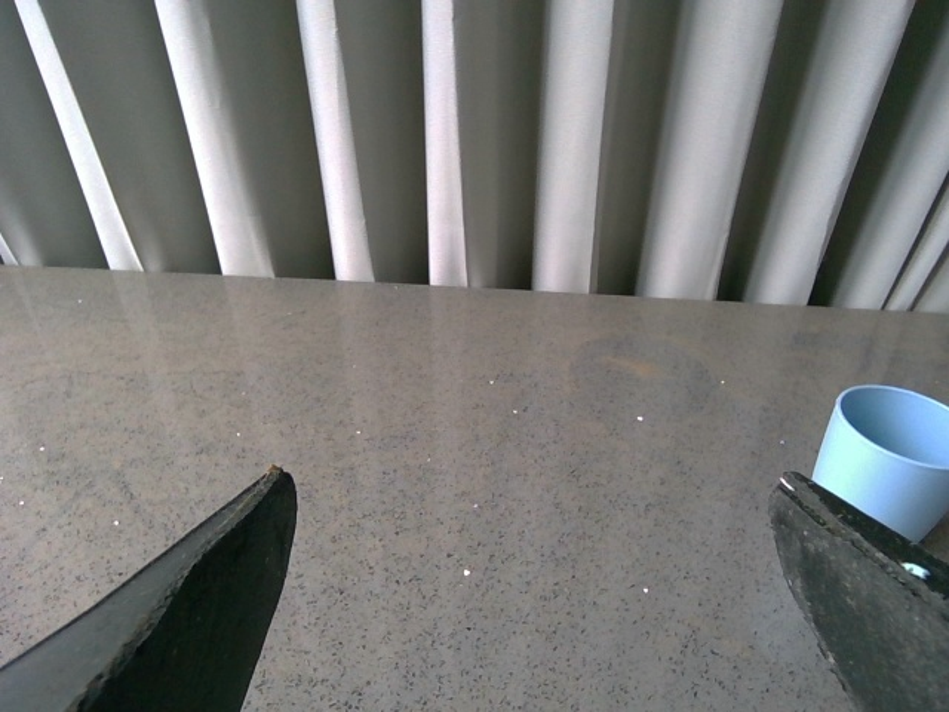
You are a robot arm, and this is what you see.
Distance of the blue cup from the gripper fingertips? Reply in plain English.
Distance is 0.322 m.
